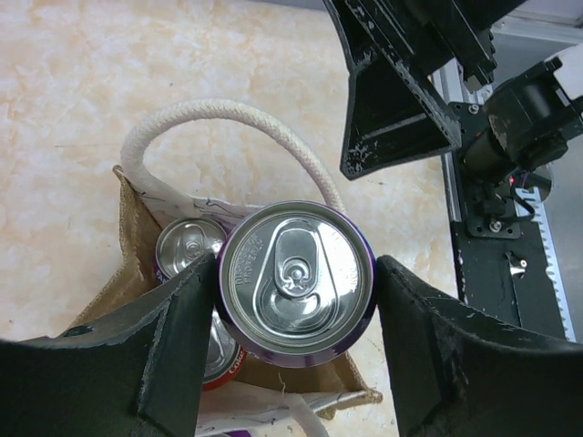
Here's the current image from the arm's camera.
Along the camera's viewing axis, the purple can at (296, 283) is 0.13 metres out.
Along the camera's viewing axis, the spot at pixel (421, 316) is 0.09 metres out.
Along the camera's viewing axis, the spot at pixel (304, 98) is 0.47 metres out.
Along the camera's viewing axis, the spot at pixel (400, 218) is 0.43 metres out.
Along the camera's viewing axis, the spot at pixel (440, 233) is 0.43 metres out.
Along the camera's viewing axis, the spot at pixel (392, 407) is 0.35 metres out.
